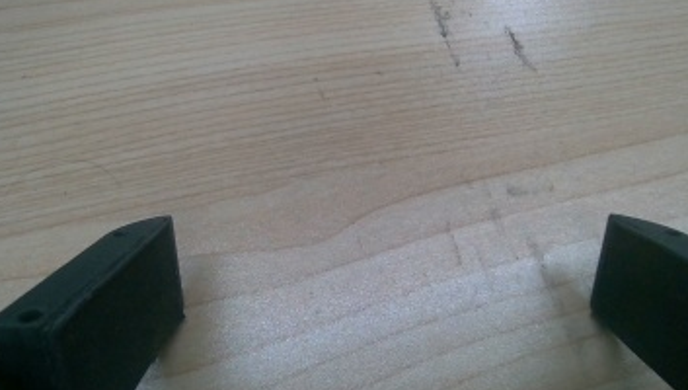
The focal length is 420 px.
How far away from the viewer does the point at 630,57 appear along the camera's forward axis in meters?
0.132

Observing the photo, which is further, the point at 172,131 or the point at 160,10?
the point at 160,10

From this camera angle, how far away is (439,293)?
97 millimetres

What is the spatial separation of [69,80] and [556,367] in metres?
0.153

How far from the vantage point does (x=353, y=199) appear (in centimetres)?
10.9

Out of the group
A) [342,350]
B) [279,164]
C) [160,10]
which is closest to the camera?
[342,350]

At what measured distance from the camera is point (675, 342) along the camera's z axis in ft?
0.223

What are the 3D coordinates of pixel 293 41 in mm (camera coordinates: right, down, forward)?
(-16, -49, 135)

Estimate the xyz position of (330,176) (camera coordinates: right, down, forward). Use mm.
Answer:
(-4, -5, 112)

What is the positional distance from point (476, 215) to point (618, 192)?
3.9 centimetres

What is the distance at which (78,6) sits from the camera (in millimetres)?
144

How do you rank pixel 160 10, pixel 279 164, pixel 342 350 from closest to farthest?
pixel 342 350 → pixel 279 164 → pixel 160 10

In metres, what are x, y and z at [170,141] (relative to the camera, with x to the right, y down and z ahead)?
(-0.048, -0.015, 0.118)

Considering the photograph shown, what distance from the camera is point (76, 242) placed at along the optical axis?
10.4cm

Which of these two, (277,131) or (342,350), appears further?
(277,131)

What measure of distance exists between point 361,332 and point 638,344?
0.053m

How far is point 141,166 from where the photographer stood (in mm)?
114

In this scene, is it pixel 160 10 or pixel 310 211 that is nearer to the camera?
pixel 310 211

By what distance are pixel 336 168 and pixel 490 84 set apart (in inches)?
2.13

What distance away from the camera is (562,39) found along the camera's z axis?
13.5 centimetres

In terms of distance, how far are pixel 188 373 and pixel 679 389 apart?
0.091 meters

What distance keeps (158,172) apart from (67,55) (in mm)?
57

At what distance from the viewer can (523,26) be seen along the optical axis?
0.138 metres
